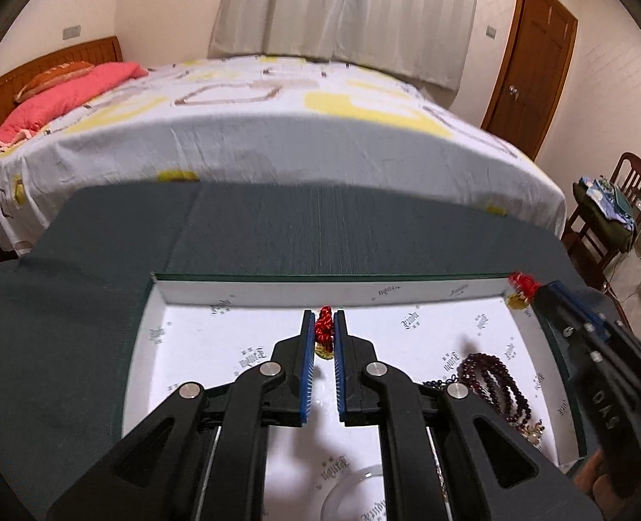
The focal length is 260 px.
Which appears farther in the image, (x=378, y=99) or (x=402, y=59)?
(x=402, y=59)

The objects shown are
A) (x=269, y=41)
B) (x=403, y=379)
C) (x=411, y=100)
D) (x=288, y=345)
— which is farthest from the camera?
(x=269, y=41)

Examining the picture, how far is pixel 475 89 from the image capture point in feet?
4.532

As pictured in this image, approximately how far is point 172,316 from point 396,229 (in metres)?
0.265

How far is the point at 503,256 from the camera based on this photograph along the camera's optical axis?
0.298m

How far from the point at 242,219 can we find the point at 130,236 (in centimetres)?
14.1

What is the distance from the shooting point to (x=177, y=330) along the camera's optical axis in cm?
16.6

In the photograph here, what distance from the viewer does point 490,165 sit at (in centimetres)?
36.2

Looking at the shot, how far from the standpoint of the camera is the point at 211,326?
0.173m

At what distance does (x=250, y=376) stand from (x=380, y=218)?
0.931 feet

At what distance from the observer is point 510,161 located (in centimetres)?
37.0

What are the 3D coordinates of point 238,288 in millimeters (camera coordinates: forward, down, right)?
(175, 20, -57)

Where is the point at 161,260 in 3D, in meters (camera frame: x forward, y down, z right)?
(0.224, 0.000, -0.159)

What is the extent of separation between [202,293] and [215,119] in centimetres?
28.4

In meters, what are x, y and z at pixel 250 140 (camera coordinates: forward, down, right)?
(0.337, -0.173, -0.102)

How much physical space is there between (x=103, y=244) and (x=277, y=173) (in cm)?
26.0

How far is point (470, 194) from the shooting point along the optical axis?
0.393 meters

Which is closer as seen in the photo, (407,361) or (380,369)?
(380,369)

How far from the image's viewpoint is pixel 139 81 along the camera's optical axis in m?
0.756

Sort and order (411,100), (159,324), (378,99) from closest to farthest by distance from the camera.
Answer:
1. (159,324)
2. (378,99)
3. (411,100)

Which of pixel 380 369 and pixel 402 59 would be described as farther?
pixel 402 59

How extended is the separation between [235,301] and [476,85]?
7.094 feet

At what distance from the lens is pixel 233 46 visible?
3.750ft
